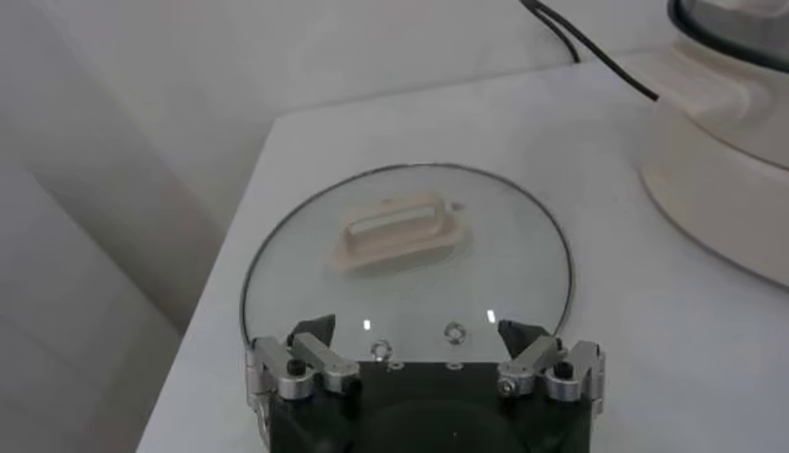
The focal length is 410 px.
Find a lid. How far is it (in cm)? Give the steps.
Location: (385, 266)
Edge pixels: (253, 262), (571, 262)
Apparent size = 571 - 253 = 318 px
Actual size: about 28.4 cm
Distance from the camera = focal length * actual size / apparent size = 410 * 28.4 / 318 = 36.6 cm
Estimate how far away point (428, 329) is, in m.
0.300
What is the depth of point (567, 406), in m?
0.142
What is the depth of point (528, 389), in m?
0.148
